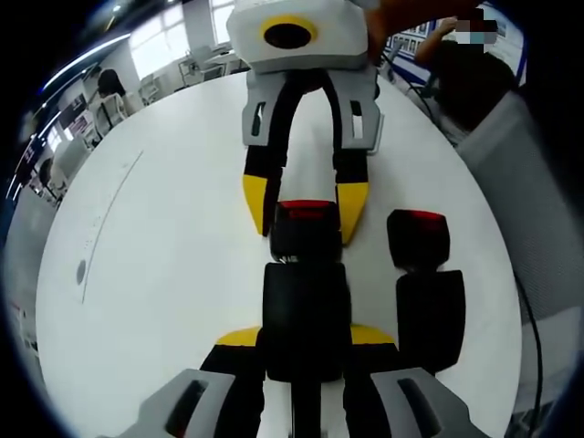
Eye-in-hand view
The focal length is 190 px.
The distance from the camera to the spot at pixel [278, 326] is 95 mm.
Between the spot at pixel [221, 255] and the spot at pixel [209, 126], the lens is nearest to the spot at pixel [221, 255].
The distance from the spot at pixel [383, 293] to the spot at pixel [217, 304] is 128 mm.
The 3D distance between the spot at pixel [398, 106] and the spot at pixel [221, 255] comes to 400 mm.
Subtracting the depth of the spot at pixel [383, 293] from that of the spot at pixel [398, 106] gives 154 mm.
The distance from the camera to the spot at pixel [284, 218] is 134 mm.
